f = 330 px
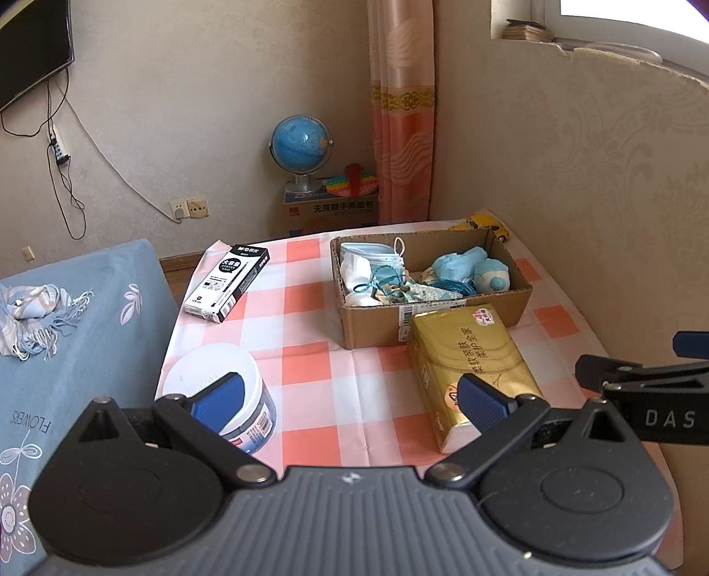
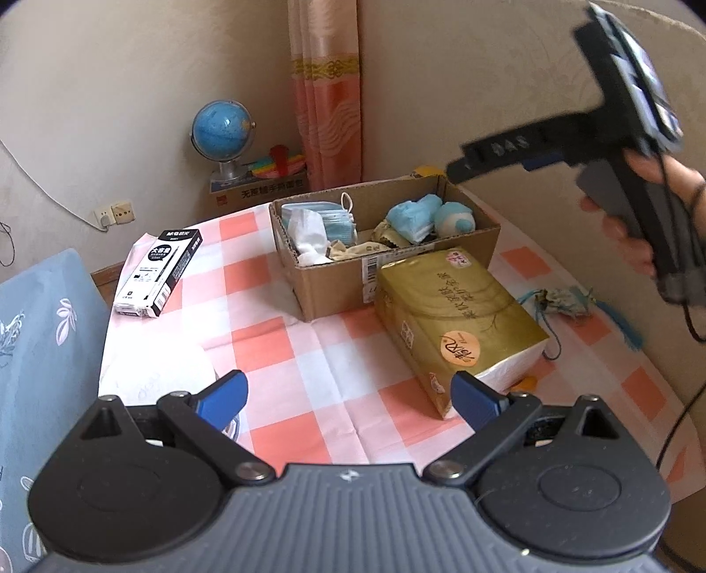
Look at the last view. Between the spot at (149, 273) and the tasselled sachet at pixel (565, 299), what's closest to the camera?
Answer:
the tasselled sachet at pixel (565, 299)
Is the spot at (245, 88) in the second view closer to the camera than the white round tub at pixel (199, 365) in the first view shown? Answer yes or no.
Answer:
no
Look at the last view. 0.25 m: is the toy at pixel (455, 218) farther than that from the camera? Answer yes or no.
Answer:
yes
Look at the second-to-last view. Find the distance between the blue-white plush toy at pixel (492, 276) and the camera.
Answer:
0.366 m
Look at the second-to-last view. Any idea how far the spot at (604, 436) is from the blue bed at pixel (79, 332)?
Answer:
0.793 m
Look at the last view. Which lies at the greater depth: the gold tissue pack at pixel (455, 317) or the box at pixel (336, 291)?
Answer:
the box
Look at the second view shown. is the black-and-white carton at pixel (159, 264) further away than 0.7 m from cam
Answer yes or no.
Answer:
no
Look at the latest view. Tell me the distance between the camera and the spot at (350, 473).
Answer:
0.062 m
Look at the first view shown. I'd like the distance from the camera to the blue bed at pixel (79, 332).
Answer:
0.524 m
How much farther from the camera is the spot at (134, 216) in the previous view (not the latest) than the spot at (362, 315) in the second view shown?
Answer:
0.901 m
